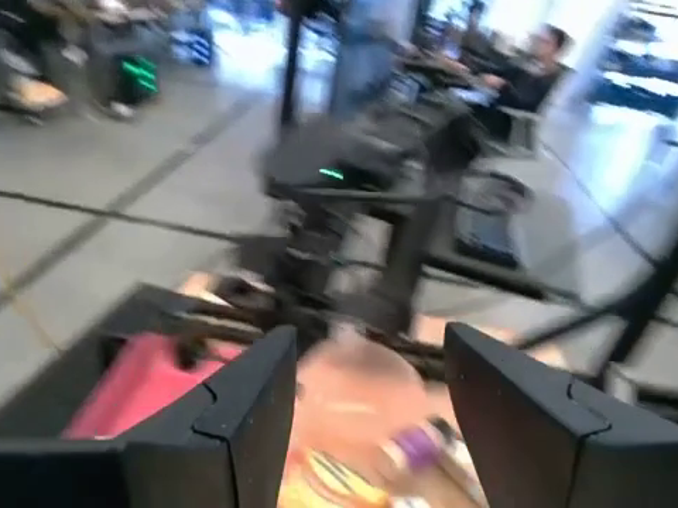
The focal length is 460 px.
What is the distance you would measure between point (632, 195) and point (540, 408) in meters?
4.99

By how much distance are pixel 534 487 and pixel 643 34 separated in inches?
229.04

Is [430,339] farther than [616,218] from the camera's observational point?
No

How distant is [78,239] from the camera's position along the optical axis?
8.056ft

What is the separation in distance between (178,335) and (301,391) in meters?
0.23

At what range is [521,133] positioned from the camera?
3.49m

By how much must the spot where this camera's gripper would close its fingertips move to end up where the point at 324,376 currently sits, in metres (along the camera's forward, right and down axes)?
(0.589, -0.030, 0.167)

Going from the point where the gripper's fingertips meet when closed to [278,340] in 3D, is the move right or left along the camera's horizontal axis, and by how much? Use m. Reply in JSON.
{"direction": "left", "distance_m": 0.019}

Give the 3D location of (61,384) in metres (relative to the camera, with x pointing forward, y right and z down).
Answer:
(0.960, -0.601, 0.283)

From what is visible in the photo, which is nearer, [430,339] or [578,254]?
[430,339]

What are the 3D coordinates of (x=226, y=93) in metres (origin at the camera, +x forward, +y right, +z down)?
(5.188, -1.285, -1.828)

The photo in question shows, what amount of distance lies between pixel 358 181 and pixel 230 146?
379.3 cm

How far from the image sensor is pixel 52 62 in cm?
391.1

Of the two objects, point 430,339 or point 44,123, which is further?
point 44,123

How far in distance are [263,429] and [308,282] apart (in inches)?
12.53

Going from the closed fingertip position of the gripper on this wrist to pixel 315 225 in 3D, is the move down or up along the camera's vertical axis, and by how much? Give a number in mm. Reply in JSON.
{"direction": "up", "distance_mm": 45}

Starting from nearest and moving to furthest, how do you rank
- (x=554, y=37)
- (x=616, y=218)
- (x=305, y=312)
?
(x=305, y=312)
(x=554, y=37)
(x=616, y=218)

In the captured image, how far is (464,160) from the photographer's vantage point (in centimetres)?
63.3

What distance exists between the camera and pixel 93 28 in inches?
159.24

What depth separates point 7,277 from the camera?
2.09 metres

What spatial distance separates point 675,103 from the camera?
4629mm

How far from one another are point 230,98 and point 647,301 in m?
5.09

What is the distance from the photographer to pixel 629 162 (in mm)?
4809

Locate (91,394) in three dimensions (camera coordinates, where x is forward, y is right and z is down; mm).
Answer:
(950, -530, 300)

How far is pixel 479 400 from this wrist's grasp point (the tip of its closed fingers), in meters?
0.03

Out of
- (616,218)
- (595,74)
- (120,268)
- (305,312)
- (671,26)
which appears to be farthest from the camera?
(595,74)

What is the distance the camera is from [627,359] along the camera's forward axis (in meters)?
0.71
